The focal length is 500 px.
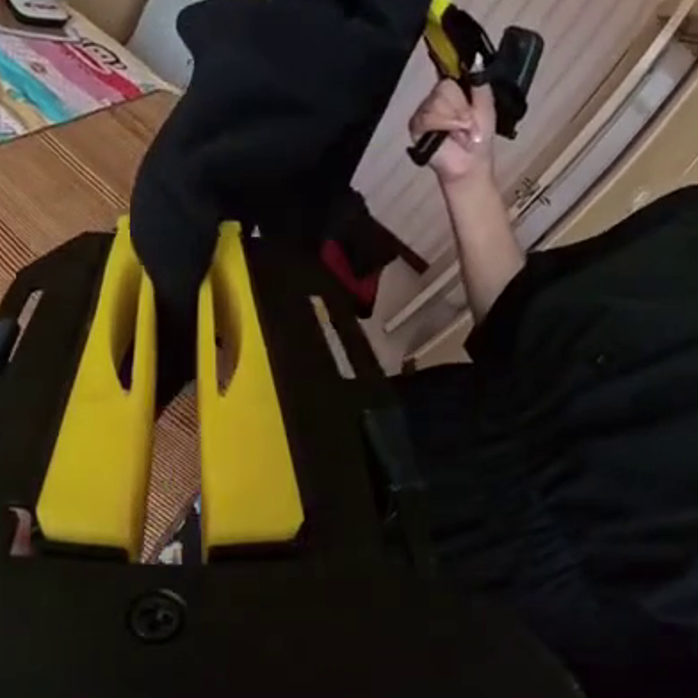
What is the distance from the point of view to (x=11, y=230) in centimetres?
75.8

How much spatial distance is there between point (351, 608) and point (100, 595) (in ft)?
0.095

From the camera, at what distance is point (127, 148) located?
1.106m

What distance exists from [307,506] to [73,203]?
104.5 centimetres

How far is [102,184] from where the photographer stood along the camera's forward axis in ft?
3.223

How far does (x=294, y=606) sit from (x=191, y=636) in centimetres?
1.2

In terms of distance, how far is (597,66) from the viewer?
228.0 cm

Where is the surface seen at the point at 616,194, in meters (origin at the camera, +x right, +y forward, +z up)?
(1.073, 1.816, 0.516)

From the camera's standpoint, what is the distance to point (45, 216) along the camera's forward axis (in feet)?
2.723

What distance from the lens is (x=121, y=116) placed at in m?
1.169

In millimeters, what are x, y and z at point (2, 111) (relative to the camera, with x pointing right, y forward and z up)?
(-805, 890, 550)

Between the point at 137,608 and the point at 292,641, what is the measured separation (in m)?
0.018

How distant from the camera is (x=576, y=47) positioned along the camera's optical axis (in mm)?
2245

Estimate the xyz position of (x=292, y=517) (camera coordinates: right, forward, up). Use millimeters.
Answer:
(-7, 71, -24)

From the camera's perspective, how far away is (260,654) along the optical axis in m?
0.052

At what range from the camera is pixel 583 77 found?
7.634 feet
